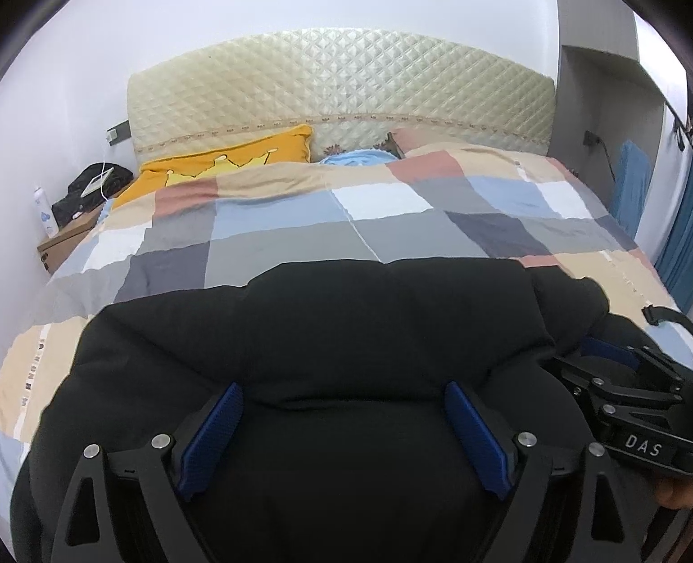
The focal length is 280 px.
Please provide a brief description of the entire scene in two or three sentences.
The photograph shows a bedroom containing a bed with a cream quilted headboard, a multicoloured checked cover and a yellow-orange pillow. A black padded garment fills the foreground, with blue-padded gripper jaws against it and another gripper device marked "DAS" at the right. A small wooden bedside unit stands at the left, and grey and white cabinetry stands at the right.
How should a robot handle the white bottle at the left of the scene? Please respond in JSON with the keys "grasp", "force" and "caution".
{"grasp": "around the sides of the body", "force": "gentle but secure", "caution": "keep it upright in case it contains liquid"}
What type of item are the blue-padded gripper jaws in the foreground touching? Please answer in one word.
Garment
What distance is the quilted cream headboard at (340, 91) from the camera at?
about 73.4 centimetres
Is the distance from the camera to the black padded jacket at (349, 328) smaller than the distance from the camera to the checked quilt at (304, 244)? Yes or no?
yes
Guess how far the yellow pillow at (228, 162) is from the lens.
about 61.5 centimetres
